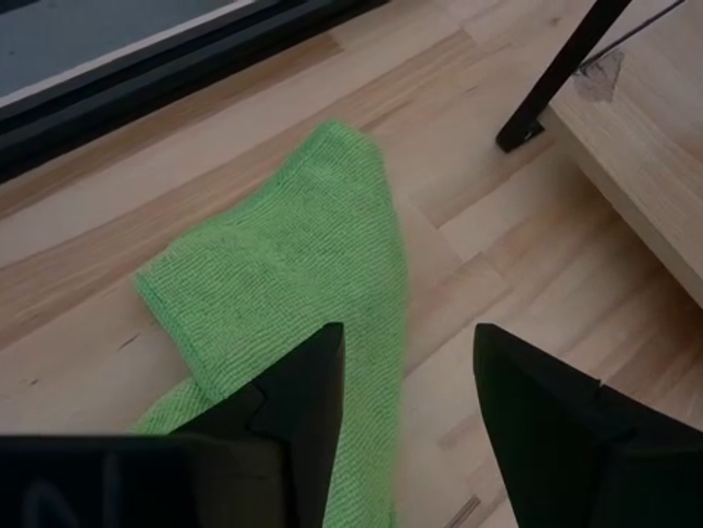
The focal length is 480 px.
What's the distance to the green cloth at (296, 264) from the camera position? 20.0 centimeters.
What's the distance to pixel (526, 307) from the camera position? 23.9 centimeters.
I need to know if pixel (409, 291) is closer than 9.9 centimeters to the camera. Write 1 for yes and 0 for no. 0
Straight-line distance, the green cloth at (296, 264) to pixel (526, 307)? 12.1 centimeters.
